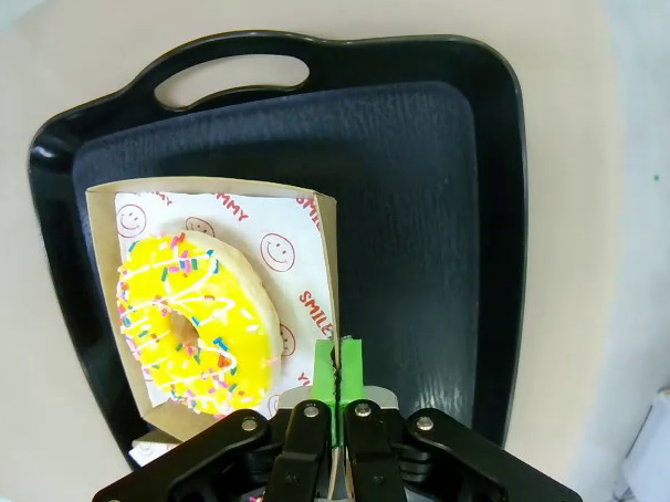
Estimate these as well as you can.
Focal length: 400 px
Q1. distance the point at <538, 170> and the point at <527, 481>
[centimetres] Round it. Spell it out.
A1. Eighteen centimetres

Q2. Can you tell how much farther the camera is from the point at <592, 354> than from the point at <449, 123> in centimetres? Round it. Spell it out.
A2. Four centimetres

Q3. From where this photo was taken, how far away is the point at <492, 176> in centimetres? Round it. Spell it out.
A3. Twenty centimetres

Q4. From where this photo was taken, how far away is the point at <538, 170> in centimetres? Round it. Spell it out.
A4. Twenty centimetres

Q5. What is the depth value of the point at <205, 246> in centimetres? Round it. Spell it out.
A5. Fifteen centimetres

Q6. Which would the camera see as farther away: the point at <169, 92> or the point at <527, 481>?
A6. The point at <169, 92>

